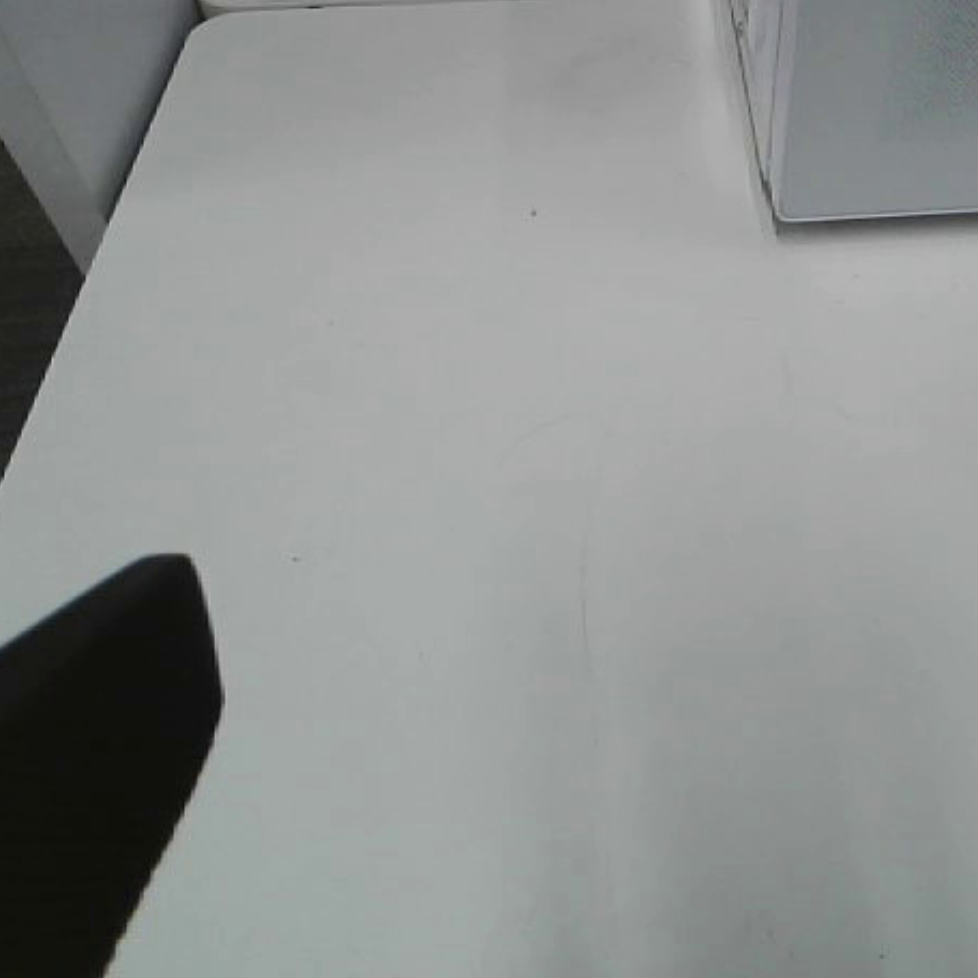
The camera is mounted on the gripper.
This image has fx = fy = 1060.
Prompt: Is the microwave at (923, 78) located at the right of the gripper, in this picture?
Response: yep

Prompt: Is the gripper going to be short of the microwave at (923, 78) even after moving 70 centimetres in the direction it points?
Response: nope

